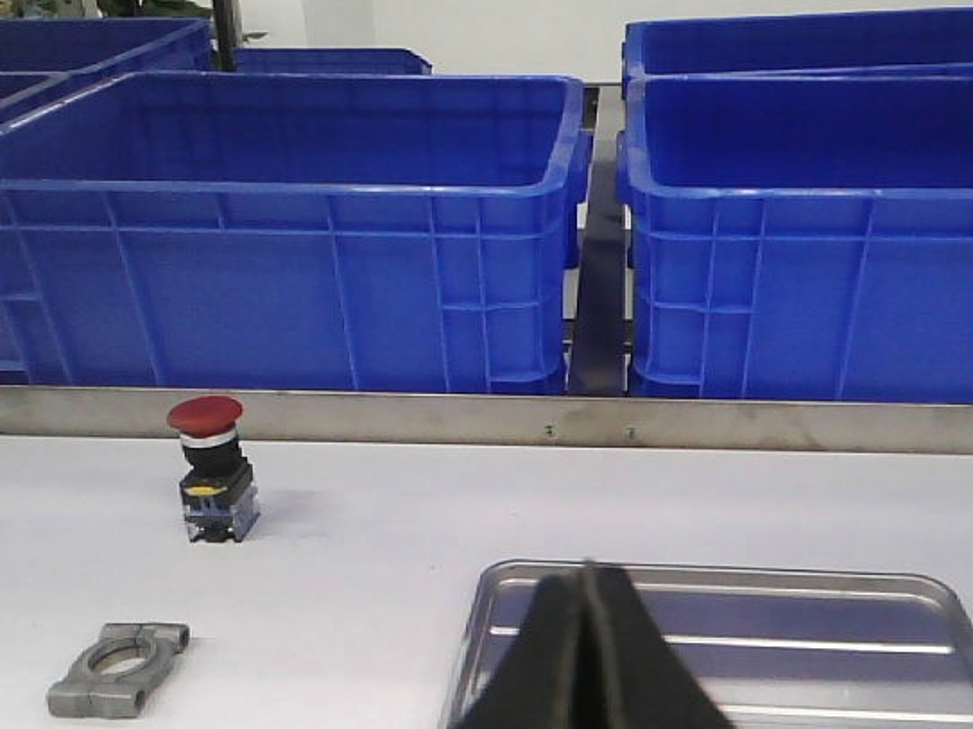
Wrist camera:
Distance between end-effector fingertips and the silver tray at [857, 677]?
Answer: Roughly 12 in.
